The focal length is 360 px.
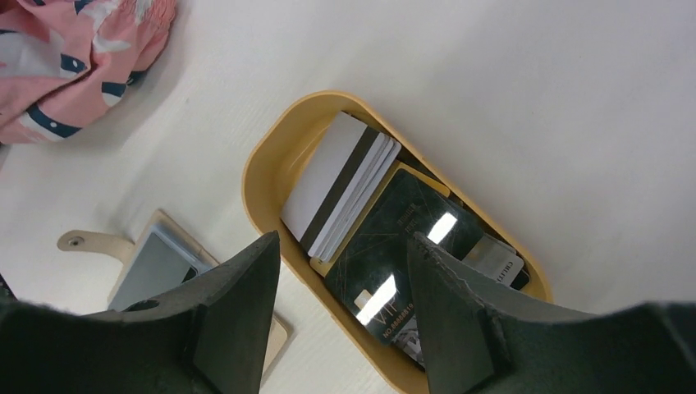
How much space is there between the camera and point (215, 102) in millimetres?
287

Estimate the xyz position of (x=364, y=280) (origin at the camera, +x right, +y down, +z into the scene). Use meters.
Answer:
(0.010, 0.048, 0.207)

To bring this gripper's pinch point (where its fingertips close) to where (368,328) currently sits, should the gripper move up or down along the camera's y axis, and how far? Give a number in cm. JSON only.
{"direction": "down", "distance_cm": 5.7}

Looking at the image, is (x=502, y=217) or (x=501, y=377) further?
(x=502, y=217)

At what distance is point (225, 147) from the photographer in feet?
0.93

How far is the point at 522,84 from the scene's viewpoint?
0.21 metres

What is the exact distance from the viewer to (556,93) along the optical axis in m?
0.21

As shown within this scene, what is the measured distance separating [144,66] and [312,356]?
269 mm

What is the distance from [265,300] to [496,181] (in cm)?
15.9

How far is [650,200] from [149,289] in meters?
0.35

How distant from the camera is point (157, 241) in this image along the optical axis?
28.4cm

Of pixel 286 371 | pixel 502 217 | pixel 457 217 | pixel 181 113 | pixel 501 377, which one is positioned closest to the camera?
pixel 501 377

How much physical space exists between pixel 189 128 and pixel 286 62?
100 millimetres

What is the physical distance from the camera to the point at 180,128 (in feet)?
0.98

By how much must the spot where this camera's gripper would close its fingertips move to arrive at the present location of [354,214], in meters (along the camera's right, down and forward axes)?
(0.007, -0.007, 0.061)

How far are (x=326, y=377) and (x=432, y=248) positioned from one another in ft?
0.57

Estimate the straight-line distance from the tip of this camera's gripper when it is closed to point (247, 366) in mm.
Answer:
64

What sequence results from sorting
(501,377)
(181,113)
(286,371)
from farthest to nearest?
(181,113), (286,371), (501,377)

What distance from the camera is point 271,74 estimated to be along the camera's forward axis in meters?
0.27

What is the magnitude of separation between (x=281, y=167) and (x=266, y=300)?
137 mm

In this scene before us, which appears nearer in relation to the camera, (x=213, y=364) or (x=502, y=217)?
(x=213, y=364)

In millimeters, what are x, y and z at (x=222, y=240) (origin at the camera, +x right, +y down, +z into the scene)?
(-98, 33, 280)

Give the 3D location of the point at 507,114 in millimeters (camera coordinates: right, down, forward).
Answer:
(98, -51, 215)

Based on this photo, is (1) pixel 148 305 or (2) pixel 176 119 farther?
(2) pixel 176 119

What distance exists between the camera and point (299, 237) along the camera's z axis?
0.23 m

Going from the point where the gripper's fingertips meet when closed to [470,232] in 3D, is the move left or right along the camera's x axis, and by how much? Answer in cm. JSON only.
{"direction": "right", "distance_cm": 6.7}

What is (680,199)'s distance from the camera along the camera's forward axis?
186mm
